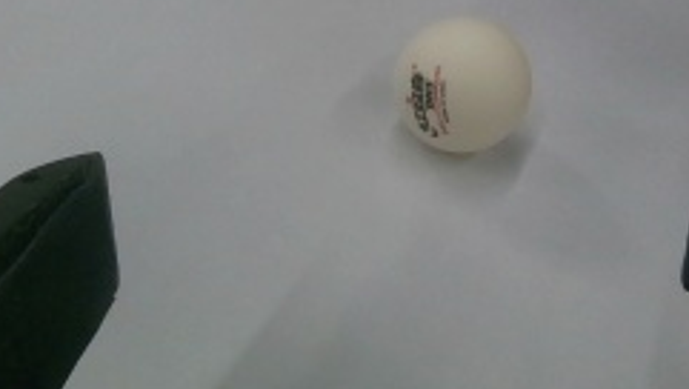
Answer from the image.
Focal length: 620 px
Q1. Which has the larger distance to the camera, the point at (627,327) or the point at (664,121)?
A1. The point at (664,121).

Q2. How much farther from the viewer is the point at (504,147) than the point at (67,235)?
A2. 0.123 metres.

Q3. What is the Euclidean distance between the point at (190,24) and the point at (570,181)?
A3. 0.143 metres.

